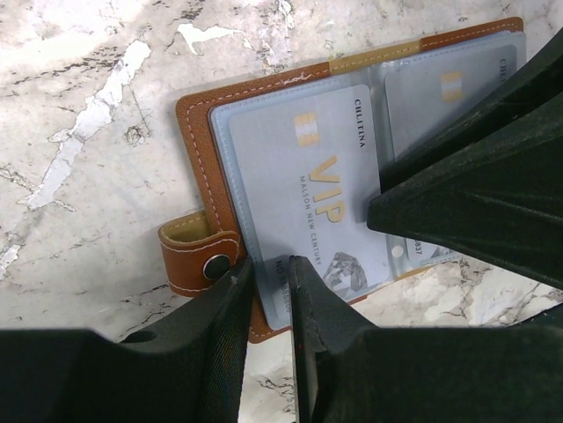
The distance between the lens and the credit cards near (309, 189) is 14.5 centimeters.
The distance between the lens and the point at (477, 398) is 3.0 centimeters.
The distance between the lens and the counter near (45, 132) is 11.9 centimeters.
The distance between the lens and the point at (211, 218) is 13.8 centimeters.
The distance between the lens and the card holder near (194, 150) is 13.0 centimeters.
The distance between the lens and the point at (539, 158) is 11.1 centimeters.
